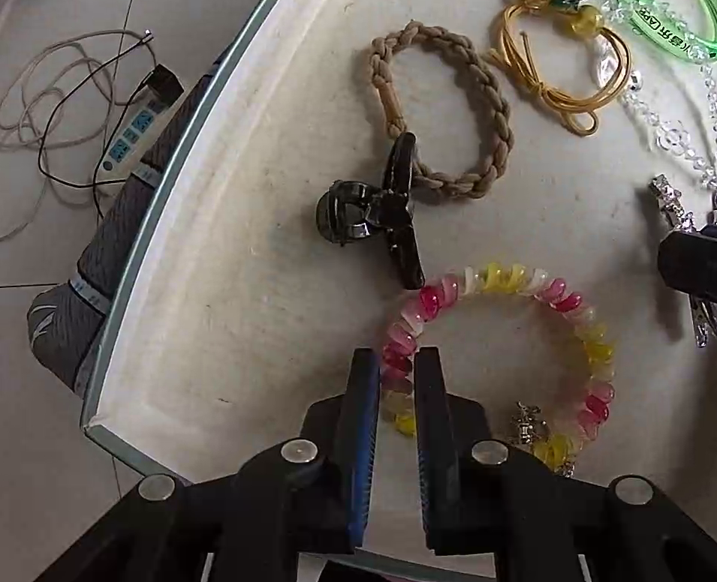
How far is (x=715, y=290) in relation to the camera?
0.342 ft

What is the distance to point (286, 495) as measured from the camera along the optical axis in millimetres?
68

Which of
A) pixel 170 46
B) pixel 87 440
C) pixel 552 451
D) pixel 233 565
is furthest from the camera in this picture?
pixel 170 46

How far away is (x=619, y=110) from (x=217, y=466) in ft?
0.594

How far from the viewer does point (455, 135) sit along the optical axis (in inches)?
5.50

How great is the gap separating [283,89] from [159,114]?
2.190 ft

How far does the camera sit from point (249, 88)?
0.416 feet

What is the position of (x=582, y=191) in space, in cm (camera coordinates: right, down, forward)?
(7.5, -3.2, 13.9)

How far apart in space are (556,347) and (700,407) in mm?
71

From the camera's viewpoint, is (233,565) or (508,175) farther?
(508,175)

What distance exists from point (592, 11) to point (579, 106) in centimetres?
4.4

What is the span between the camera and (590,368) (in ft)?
0.427

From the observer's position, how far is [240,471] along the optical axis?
0.073 m

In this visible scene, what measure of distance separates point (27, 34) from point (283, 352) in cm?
109.6

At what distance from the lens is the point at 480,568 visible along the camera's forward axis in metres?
0.107

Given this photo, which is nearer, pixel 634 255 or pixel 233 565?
pixel 233 565

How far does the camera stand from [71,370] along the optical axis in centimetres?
13.6

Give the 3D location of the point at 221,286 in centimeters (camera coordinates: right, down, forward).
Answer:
(-4.1, -0.1, 13.6)

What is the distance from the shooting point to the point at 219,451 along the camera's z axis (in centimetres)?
13.0

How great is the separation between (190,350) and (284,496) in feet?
0.260

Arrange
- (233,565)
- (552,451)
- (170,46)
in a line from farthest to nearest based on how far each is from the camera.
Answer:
(170,46), (552,451), (233,565)

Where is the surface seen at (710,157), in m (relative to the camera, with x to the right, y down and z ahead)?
(0.143, -0.051, 0.142)

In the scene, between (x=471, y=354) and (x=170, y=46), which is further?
(x=170, y=46)
